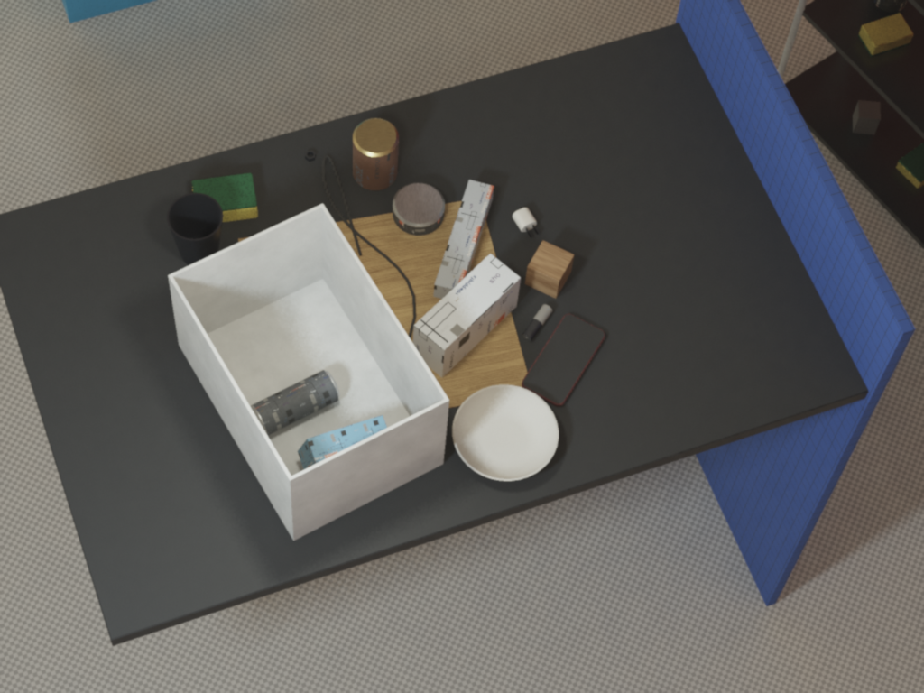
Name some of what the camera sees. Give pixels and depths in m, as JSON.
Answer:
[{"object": "box", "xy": [466, 315], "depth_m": 3.189}, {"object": "bowl", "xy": [505, 432], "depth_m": 3.200}]

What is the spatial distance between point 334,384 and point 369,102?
5.117 ft

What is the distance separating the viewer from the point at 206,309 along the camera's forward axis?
318.7 centimetres

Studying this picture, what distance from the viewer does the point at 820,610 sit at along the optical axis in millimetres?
4090

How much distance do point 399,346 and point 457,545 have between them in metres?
1.117

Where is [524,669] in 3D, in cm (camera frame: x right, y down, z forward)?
(12.2, 62.7, 400.3)

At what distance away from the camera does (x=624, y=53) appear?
355.5cm

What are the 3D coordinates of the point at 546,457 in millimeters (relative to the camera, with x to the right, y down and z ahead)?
(129, 169, 3162)

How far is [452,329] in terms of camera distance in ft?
10.419

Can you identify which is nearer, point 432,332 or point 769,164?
point 432,332

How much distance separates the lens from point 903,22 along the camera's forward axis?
4346mm

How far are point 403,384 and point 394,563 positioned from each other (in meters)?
1.012

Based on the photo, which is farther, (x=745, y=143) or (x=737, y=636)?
(x=737, y=636)

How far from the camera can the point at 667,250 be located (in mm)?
3374

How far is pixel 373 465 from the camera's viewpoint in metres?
3.025

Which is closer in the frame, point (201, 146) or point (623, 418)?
point (623, 418)

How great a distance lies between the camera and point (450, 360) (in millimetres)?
3217

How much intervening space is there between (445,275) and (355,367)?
0.206 metres
